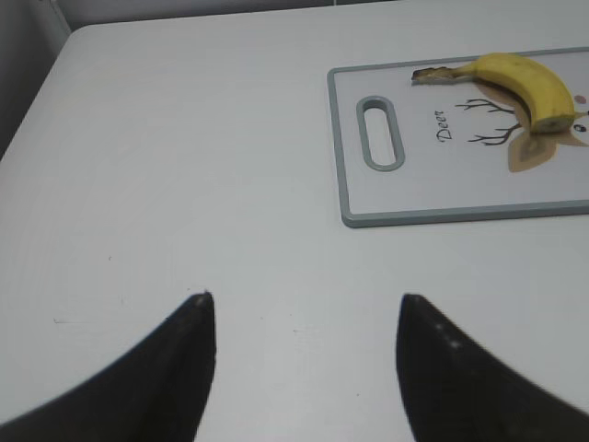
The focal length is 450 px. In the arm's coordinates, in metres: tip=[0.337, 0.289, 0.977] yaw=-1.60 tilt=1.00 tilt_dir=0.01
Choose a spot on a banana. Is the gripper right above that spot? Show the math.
Banana: pixel (528, 78)
Spot straight below the gripper: below the picture
Offset right in the picture ≈ 0.216 m
Offset up in the picture ≈ 0.332 m
Picture right, in the arm's axes = (cos(yaw), sin(yaw)) = (cos(-1.60), sin(-1.60)) = (-0.029, -1.000)
Picture up, in the arm's axes = (-sin(yaw), cos(yaw)) = (1.000, -0.029)
Move = offset right × picture right + offset up × picture up = 0.216 × (-0.029, -1.000) + 0.332 × (1.000, -0.029) = (0.326, -0.226) m
Target = tip + move = (0.337, 0.289) + (0.326, -0.226) = (0.663, 0.063) m
Length of the move = √(0.326² + (-0.226)²) = 0.397 m
Lined up (within 0.02 m)? 0.397 ≥ 0.02, so no
